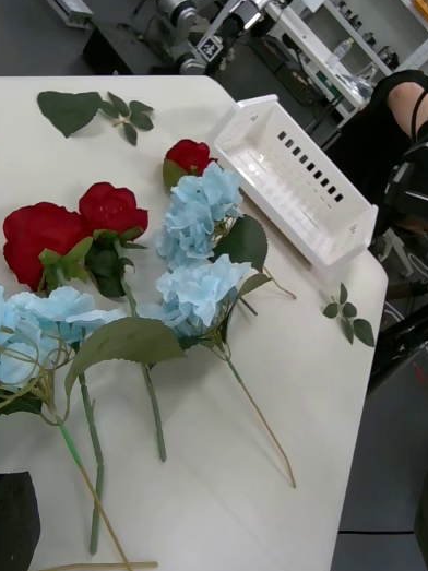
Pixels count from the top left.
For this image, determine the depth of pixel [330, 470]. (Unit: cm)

56.7 cm

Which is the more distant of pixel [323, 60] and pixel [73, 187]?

Pixel [323, 60]

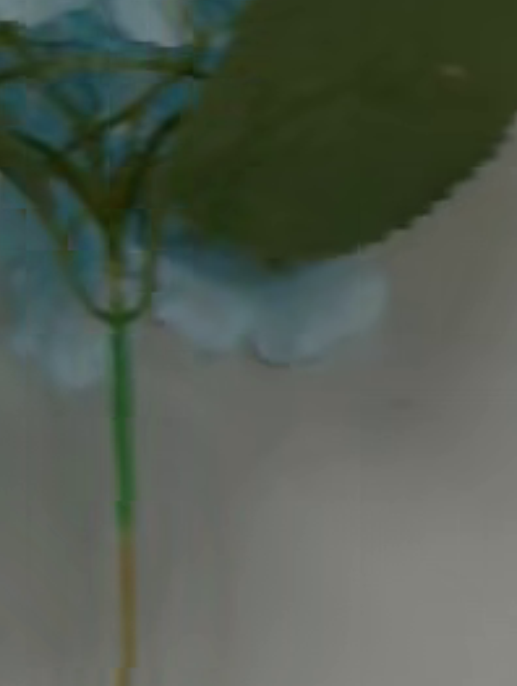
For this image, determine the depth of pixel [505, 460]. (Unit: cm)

23.2 cm

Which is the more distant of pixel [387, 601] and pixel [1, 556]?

Pixel [1, 556]

